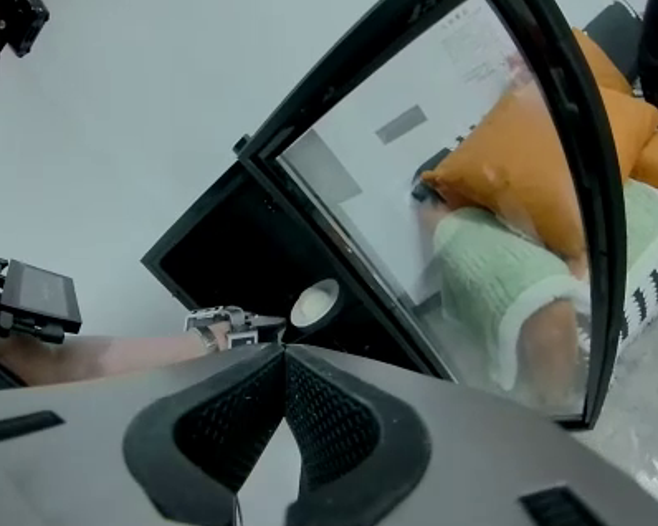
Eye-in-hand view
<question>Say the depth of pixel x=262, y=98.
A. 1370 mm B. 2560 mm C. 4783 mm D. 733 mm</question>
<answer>D.</answer>
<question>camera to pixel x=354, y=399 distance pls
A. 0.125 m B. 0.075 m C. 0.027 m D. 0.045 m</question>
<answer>B.</answer>
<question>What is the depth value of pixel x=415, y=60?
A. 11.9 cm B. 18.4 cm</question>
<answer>B.</answer>
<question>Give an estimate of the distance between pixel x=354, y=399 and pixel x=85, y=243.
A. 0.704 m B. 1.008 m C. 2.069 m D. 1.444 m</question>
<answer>B.</answer>
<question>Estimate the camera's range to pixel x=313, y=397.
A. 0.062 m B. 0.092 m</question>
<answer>B.</answer>
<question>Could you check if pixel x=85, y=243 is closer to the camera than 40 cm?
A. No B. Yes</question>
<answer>A.</answer>
